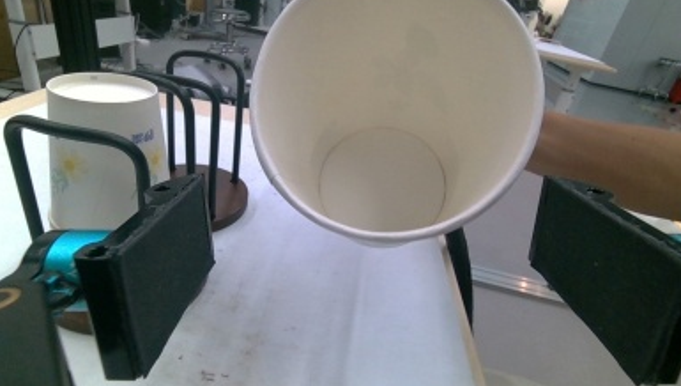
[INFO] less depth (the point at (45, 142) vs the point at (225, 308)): The point at (225, 308)
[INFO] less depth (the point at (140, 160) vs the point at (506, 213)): The point at (140, 160)
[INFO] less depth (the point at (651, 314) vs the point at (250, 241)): The point at (651, 314)
